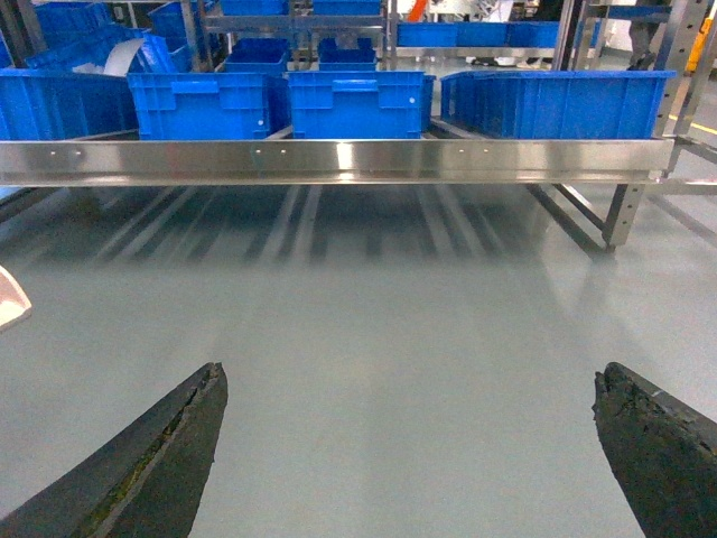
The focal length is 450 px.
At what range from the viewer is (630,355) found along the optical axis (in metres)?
0.939

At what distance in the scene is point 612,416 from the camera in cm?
9.3

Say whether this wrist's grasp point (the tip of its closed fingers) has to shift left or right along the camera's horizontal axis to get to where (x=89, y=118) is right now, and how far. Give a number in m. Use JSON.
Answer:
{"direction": "left", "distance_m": 0.713}

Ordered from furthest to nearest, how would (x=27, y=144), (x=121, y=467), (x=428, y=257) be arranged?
(x=428, y=257), (x=27, y=144), (x=121, y=467)

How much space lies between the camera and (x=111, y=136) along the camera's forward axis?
46.77 inches

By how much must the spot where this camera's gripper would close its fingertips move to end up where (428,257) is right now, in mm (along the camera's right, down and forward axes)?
(179, -84, 1212)

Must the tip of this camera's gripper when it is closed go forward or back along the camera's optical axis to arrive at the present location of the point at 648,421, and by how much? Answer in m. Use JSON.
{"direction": "back", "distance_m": 0.019}

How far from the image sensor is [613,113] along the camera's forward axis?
40.64 inches

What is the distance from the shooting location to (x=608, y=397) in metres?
0.094

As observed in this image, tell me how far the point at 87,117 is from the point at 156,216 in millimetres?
503

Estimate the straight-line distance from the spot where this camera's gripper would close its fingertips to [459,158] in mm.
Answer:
1004

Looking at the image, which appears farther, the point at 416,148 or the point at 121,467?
the point at 416,148

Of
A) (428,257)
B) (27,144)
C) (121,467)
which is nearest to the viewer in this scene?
(121,467)

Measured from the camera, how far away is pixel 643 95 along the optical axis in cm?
101.6

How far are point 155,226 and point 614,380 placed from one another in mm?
1649

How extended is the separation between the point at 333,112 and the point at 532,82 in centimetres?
45.6

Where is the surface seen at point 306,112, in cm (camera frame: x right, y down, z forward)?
(-13.4, -38.7, 104.8)

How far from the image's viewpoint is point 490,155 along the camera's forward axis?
1.035 metres

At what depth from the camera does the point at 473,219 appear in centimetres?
155.0

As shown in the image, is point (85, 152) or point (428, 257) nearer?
point (85, 152)

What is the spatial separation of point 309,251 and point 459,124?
0.701 metres

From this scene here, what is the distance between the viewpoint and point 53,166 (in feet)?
3.391

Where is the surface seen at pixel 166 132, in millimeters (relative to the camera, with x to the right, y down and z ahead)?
(-480, -354, 1089)

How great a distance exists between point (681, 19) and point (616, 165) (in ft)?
1.172

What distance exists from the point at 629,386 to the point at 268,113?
1164 millimetres

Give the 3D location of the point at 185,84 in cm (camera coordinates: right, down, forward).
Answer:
(-41.3, -44.9, 103.7)
